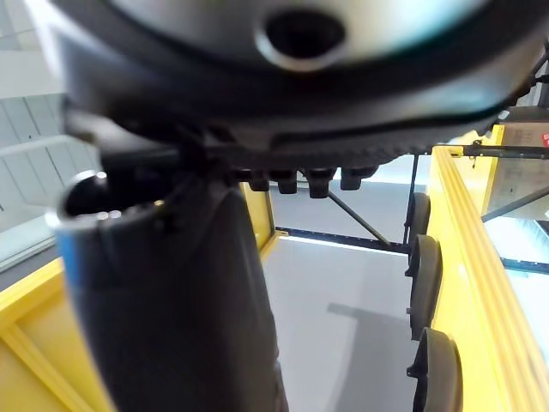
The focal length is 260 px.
the spot at pixel 316,166 depth (from camera) - 6.6 cm
distance camera to the spot at pixel 204,294 - 5.8 cm
the spot at pixel 264,314 ↔ the spot at pixel 262,49 distance - 6.5 cm
the spot at pixel 262,49 distance from viewpoint - 4.8 cm
dist the spot at pixel 123,370 to the spot at pixel 204,294 - 2.2 cm
the spot at pixel 123,370 camera distance - 5.4 cm
the spot at pixel 264,314 observed depth - 7.4 cm
